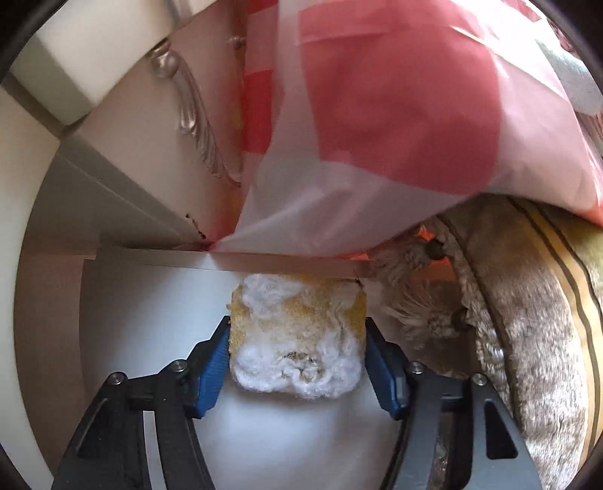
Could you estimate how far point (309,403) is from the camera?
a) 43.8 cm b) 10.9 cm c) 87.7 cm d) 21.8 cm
b
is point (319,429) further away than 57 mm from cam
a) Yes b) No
a
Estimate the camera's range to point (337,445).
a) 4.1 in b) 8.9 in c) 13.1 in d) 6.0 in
a
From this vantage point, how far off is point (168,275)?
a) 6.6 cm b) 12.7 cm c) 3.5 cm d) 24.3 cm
b
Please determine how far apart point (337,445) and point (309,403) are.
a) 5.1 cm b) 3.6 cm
b
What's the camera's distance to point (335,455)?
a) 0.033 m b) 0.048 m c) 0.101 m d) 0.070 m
c
